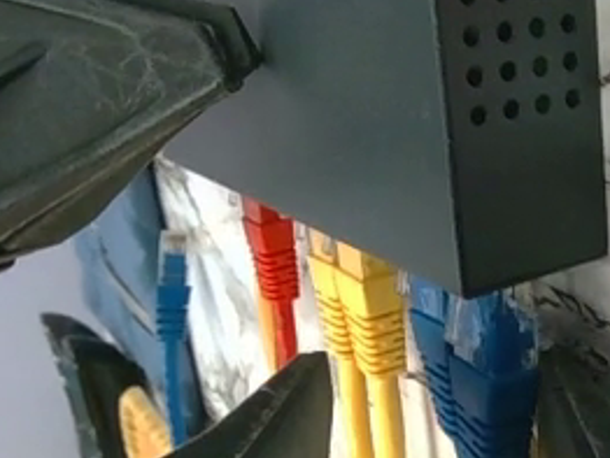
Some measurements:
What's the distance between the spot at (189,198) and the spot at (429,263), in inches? 9.8 inches
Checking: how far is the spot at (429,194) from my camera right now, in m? 0.119 metres
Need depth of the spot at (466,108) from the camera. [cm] 11.2 centimetres
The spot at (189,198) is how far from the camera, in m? 0.365 metres
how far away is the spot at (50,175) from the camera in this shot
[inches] 7.0 inches
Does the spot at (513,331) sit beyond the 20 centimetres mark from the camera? No
